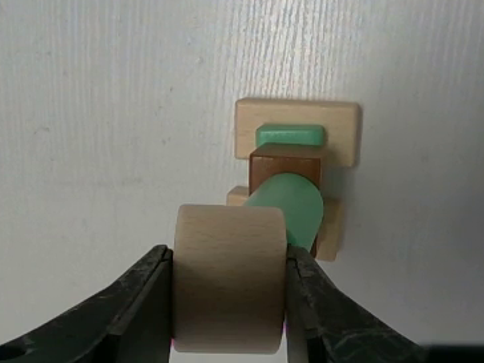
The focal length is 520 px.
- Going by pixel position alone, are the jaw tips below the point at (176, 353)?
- no
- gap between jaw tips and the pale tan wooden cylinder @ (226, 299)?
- 0.019 m
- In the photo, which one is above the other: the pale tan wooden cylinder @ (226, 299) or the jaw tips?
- the jaw tips
